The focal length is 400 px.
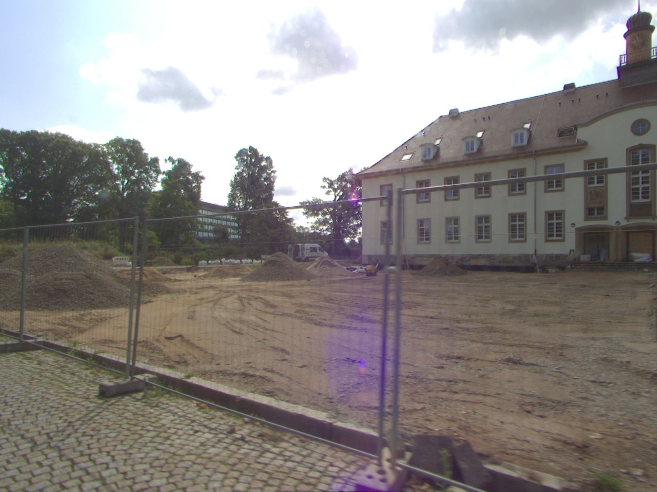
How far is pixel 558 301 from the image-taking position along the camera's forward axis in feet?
47.9

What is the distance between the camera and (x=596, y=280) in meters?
22.9

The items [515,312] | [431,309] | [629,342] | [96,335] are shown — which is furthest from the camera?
[431,309]

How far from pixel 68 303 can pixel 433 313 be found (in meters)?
12.5

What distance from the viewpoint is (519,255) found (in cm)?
3415

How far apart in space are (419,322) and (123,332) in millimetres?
7480

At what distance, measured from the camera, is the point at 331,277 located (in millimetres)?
30172

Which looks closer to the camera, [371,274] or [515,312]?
[515,312]

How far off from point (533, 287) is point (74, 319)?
19.6 m

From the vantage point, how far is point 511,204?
3464 centimetres

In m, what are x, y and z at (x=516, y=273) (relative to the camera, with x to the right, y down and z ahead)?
(14.87, 2.07, 30.96)

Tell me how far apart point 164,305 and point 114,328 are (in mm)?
4556

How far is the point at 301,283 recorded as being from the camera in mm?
24988

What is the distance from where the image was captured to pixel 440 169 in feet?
127

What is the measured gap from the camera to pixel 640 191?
95.4 ft

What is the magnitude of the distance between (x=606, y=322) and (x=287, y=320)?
8.59m

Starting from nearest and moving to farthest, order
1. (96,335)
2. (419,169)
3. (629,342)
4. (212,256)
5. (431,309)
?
1. (629,342)
2. (96,335)
3. (431,309)
4. (419,169)
5. (212,256)

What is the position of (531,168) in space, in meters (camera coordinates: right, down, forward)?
(17.37, -6.41, 33.68)

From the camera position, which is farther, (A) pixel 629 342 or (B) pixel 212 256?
(B) pixel 212 256

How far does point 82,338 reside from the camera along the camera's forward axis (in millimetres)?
9182

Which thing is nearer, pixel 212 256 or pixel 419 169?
pixel 419 169

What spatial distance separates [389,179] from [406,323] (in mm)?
33054

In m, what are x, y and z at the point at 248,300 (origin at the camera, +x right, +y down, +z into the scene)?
(-3.19, 2.12, 16.40)
